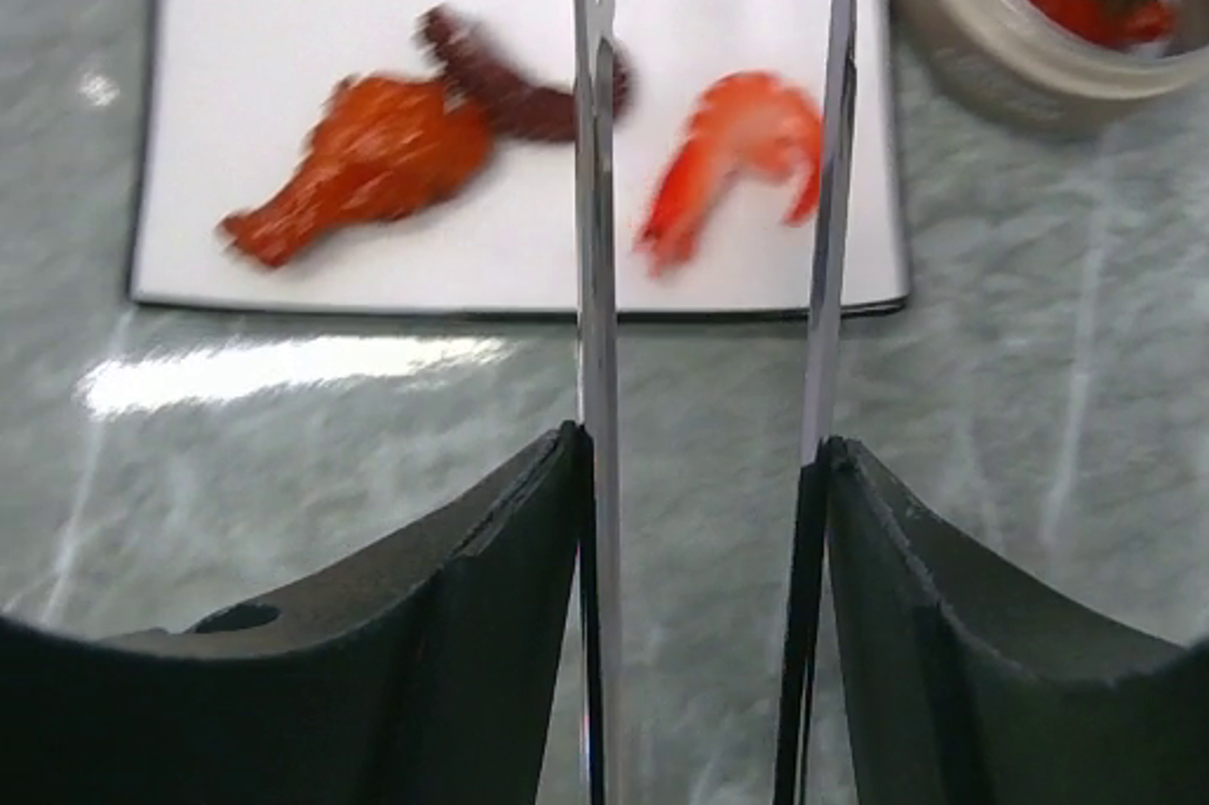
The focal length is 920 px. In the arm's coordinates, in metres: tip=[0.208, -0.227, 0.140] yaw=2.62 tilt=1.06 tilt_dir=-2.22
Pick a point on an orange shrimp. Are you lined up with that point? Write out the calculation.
Orange shrimp: at (752, 123)
Spot straight below the gripper: (627, 474)
Error right in the image ≈ 0.032 m
Error up in the image ≈ 0.104 m
Image right, in the arm's axes = (cos(yaw), sin(yaw)) = (cos(2.62), sin(2.62)) = (-0.867, 0.498)
Image up, in the arm's axes = (-sin(yaw), cos(yaw)) = (-0.498, -0.867)
Move = error right × image right + error up × image up = 0.032 × (-0.867, 0.498) + 0.104 × (-0.498, -0.867) = (-0.080, -0.074) m
Target = tip + move = (0.208, -0.227) + (-0.080, -0.074) = (0.128, -0.301) m
Length of the move = √((-0.080)² + (-0.074)²) = 0.109 m
Lined up (within 0.02 m)? 0.109 ≥ 0.02, so no
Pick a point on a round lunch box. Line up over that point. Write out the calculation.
Round lunch box: at (1003, 57)
Spot straight below the gripper: (627, 474)
Error right in the image ≈ 0.102 m
Error up in the image ≈ 0.122 m
Image right, in the arm's axes = (cos(yaw), sin(yaw)) = (cos(2.62), sin(2.62)) = (-0.867, 0.498)
Image up, in the arm's axes = (-sin(yaw), cos(yaw)) = (-0.498, -0.867)
Move = error right × image right + error up × image up = 0.102 × (-0.867, 0.498) + 0.122 × (-0.498, -0.867) = (-0.149, -0.055) m
Target = tip + move = (0.208, -0.227) + (-0.149, -0.055) = (0.059, -0.282) m
Length of the move = √((-0.149)² + (-0.055)²) = 0.159 m
Lined up before the move (within 0.02 m)? 0.159 ≥ 0.02, so no
